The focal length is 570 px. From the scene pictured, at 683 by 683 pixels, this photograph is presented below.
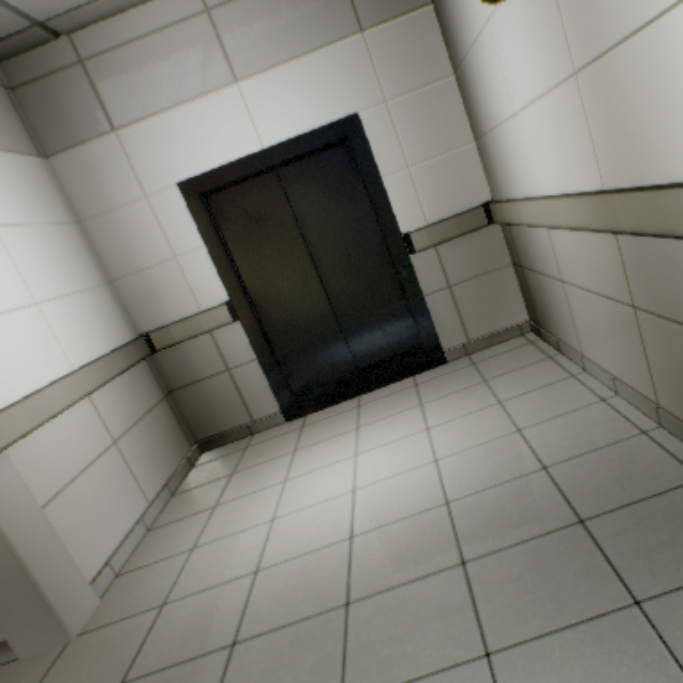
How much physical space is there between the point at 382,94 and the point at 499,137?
1.16 m

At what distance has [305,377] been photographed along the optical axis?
5.11 metres

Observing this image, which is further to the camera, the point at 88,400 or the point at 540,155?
the point at 88,400

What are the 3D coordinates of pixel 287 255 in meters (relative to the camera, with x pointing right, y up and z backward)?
(-0.41, 0.69, -4.90)

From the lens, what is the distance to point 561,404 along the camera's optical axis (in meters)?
3.22

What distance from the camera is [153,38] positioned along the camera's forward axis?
14.8 ft

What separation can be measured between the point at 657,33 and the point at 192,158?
3.69 meters

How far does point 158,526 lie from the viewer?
3.94 m

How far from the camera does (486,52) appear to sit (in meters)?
3.40

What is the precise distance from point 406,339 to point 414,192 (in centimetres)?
123

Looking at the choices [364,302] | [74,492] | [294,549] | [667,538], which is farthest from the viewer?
[364,302]

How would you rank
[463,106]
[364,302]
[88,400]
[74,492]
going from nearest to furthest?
[74,492] → [88,400] → [463,106] → [364,302]

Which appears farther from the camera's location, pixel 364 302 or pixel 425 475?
pixel 364 302

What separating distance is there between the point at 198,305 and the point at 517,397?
273cm

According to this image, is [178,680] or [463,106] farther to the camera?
[463,106]

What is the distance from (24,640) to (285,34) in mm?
4188

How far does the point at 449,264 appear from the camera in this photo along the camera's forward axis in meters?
4.73

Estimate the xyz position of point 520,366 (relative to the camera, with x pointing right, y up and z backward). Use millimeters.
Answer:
(1333, -193, -4093)

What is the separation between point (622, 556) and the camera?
1.87 m

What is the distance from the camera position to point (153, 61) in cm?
455

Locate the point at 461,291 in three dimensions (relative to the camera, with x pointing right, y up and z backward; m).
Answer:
(1.03, 0.41, -4.77)

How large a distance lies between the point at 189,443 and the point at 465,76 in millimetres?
3632

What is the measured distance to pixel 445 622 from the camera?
1.94 metres
